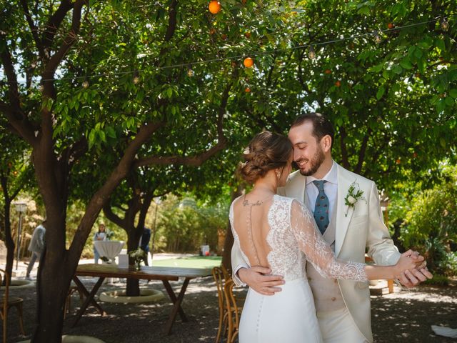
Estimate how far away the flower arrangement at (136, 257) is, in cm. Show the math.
Endpoints: (138, 248), (138, 270)
Physical span ≈ 38.7 cm
Apparent span = 270 - 248 = 22 px
Focal length ≈ 490 px
Distance = focal length · physical span / apparent span = 490 · 38.7 / 22 = 862.0 cm
